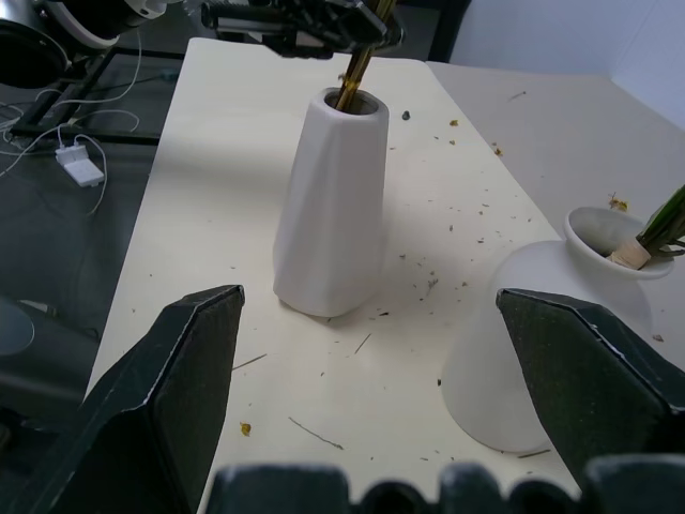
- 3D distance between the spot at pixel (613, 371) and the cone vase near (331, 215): 0.19 m.
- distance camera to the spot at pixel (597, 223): 0.20 m.
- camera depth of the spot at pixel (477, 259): 0.38 m.
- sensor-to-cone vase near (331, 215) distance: 0.25 m.
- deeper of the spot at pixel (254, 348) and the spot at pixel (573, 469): The spot at pixel (254, 348).
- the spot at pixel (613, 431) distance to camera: 0.07 m.
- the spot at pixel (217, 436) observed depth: 0.08 m.
